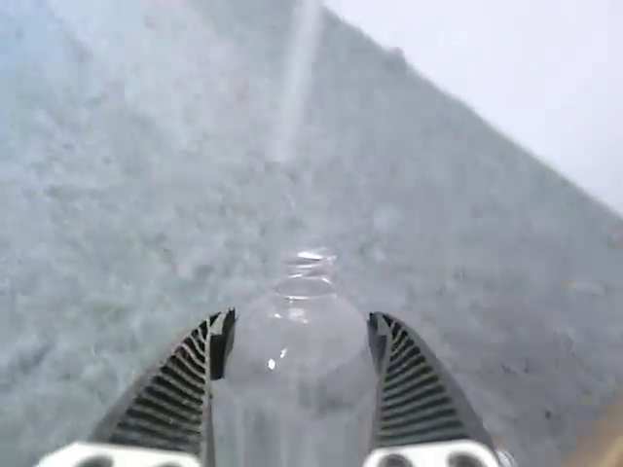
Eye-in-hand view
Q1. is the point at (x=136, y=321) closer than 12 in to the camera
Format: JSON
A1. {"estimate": true}

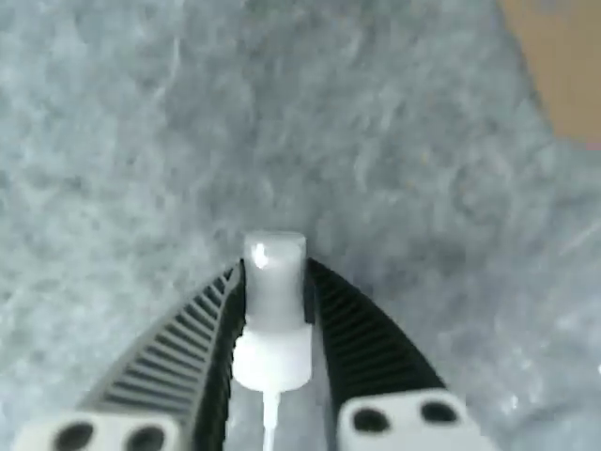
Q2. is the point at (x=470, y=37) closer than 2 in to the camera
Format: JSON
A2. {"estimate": false}

